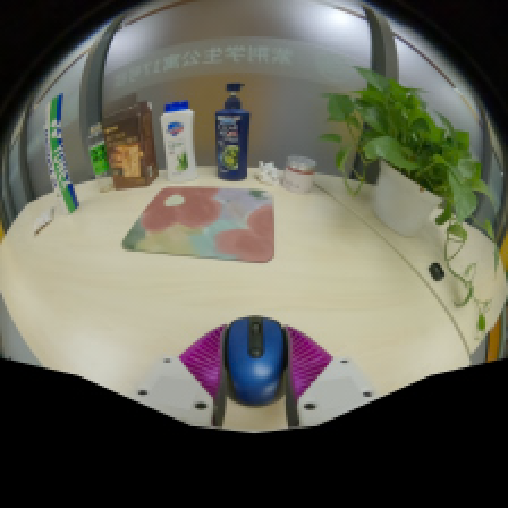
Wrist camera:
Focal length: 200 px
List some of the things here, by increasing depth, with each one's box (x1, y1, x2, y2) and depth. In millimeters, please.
- small white object: [134, 358, 213, 426]; 69 mm
- small white object: [297, 358, 376, 426]; 69 mm
- brown box: [102, 102, 159, 188]; 320 mm
- floral mouse pad: [122, 186, 274, 263]; 329 mm
- white bottle: [161, 102, 197, 181]; 337 mm
- dark blue pump bottle: [215, 84, 249, 181]; 345 mm
- small white object: [283, 156, 315, 193]; 396 mm
- small white object: [256, 161, 279, 186]; 438 mm

